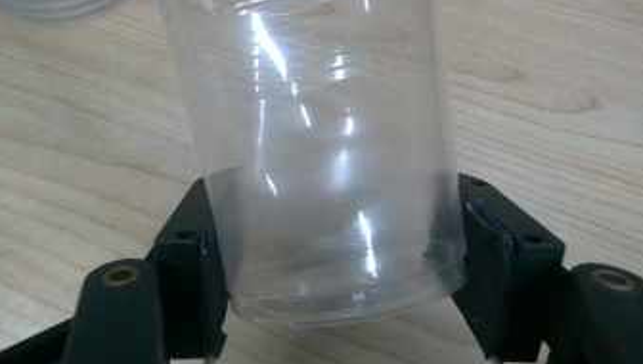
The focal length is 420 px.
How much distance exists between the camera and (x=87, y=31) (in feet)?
0.53

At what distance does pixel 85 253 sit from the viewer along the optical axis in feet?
0.43

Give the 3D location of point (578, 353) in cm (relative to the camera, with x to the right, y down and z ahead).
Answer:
(4.0, 2.7, 6.7)

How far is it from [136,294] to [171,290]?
0.01 meters

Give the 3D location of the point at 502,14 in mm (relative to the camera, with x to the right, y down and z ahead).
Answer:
(81, -75, 191)

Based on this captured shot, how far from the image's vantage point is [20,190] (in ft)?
0.44

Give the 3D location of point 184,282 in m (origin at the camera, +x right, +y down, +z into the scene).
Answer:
(-0.024, 0.018, 0.072)

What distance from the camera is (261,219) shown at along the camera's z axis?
2.97 inches

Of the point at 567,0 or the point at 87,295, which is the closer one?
the point at 87,295

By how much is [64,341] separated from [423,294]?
0.06m

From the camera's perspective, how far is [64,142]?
0.14 m

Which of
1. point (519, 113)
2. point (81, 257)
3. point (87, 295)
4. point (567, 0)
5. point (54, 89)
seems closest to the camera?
point (87, 295)

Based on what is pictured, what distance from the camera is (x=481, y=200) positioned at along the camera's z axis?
0.09 m

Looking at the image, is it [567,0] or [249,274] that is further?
[567,0]

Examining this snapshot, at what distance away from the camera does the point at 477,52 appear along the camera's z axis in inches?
7.14

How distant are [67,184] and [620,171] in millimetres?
207

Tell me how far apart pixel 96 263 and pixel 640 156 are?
20.7 centimetres

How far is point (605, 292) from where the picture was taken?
6.6 cm

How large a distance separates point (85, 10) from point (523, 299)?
0.18 m

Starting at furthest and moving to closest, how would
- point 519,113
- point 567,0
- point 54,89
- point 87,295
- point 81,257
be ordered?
point 567,0 → point 519,113 → point 54,89 → point 81,257 → point 87,295

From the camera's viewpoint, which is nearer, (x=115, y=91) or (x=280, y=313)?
(x=280, y=313)

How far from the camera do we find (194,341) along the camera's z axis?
0.08 m

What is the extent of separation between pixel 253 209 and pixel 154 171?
0.274 feet
